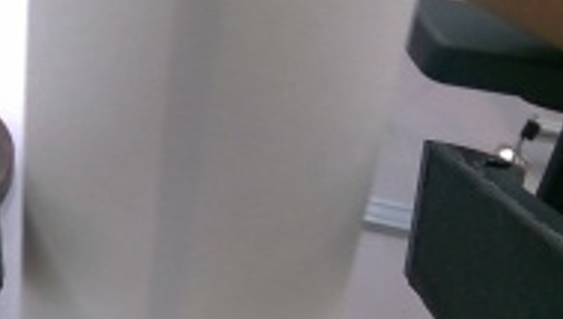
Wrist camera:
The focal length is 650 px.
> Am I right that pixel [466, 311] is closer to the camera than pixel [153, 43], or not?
no
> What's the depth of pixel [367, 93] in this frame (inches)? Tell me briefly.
The camera is 4.3 in from pixel [367, 93].
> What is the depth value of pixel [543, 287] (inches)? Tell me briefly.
About 3.4 in.
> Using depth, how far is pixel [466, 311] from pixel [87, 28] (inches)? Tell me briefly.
About 2.7 in apart.
